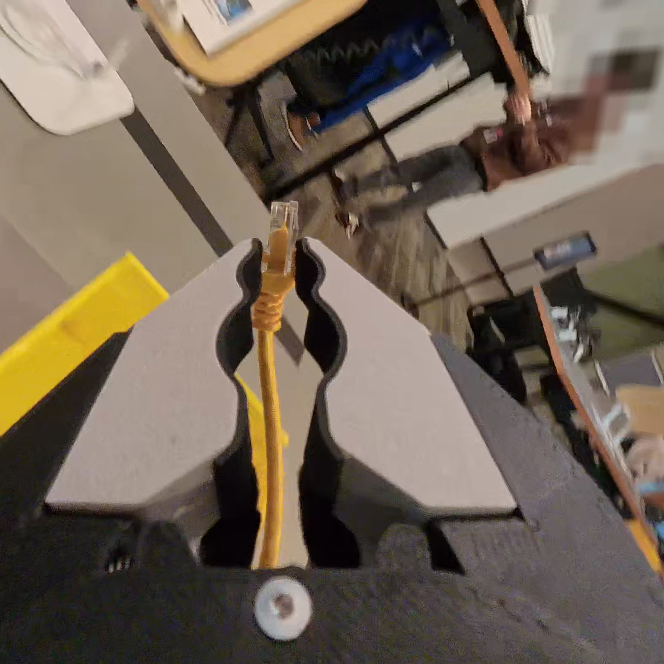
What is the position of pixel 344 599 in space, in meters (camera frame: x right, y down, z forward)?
(0.001, 0.028, 0.054)

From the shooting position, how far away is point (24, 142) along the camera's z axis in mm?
389

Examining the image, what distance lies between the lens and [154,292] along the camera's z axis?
13.39 inches

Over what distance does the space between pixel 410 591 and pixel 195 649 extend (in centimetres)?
2.3

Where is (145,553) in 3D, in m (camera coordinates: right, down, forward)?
(-0.023, 0.027, 0.058)

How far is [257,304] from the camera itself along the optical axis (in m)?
0.14

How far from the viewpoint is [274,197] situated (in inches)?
86.17

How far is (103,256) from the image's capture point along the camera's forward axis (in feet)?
1.41

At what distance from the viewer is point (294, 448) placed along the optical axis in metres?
0.60

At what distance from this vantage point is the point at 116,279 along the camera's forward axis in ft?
1.09

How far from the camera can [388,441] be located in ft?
0.25

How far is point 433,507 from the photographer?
6.8cm

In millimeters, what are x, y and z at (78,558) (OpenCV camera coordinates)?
(-31, 27, 57)
